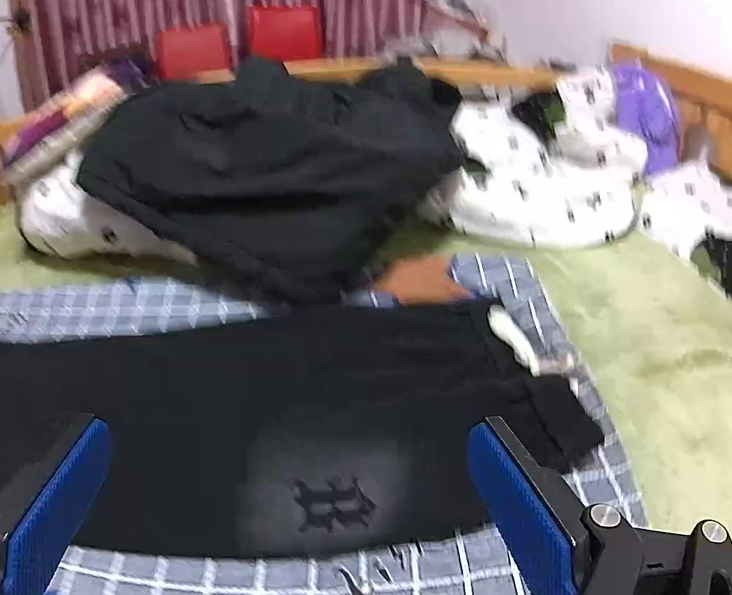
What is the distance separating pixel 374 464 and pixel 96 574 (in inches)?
10.66

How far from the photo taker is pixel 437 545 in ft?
1.108

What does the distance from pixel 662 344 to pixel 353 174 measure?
51.5 centimetres

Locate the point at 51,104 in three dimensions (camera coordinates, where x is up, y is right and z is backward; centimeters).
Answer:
(39.4, -61.2, -67.0)

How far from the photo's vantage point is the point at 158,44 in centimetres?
183.0

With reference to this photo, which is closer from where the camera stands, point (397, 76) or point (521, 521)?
point (521, 521)

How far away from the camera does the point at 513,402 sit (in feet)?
1.410

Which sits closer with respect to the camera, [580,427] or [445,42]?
[580,427]

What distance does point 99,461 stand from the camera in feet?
0.307

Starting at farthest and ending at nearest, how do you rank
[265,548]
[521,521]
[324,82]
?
[324,82] → [265,548] → [521,521]

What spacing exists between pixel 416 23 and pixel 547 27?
923 mm

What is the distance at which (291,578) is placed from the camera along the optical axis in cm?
30.7

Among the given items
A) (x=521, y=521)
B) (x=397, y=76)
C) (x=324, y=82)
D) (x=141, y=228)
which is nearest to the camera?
(x=521, y=521)

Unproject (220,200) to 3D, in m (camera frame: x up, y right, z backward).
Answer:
(0.133, -0.196, -0.577)

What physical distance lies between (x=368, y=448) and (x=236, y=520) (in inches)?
5.33

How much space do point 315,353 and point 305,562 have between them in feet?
0.820

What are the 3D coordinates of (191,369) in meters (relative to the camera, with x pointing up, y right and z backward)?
(-0.086, -0.203, -0.492)

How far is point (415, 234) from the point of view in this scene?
798 mm

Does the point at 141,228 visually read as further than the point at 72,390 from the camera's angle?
Yes

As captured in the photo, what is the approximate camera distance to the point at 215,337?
53.4cm

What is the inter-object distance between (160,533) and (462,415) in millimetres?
300

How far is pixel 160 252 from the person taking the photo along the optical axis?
2.257 ft

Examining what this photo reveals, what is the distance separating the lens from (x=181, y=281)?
642 millimetres
